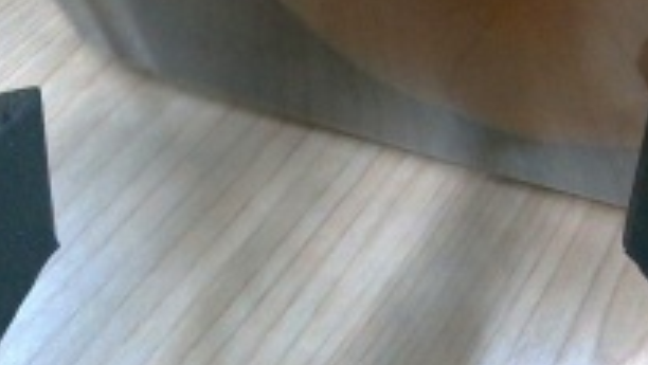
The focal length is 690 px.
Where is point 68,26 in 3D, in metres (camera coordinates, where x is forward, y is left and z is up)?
(0.157, 0.061, 0.037)

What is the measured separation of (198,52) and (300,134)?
29 millimetres

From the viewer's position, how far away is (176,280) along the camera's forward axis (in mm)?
138

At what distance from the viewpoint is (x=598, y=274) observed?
0.479 ft

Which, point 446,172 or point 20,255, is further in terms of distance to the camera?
point 446,172

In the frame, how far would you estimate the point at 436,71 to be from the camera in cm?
11.0

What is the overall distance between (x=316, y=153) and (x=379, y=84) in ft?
0.11

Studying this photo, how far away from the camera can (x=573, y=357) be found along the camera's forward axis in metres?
0.14

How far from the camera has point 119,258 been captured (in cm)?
13.9

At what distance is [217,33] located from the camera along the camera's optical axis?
0.398 feet

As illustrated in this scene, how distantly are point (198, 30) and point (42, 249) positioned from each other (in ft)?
0.16

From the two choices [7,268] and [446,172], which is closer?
[7,268]

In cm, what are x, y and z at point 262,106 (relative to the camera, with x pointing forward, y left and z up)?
(15.2, 1.4, 1.7)

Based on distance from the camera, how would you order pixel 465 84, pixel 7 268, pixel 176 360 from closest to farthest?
1. pixel 7 268
2. pixel 465 84
3. pixel 176 360

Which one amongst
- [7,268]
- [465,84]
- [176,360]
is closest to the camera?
[7,268]

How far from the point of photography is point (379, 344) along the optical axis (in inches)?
5.42

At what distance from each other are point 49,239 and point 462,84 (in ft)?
0.22

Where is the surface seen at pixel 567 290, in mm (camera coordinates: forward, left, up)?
(145, -48, -21)

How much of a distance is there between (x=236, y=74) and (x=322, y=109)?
2.0 cm

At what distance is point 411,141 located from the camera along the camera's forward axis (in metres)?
0.15

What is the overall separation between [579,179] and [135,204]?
0.09 meters

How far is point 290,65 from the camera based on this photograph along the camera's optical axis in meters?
0.12

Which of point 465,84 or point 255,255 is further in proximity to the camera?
point 255,255
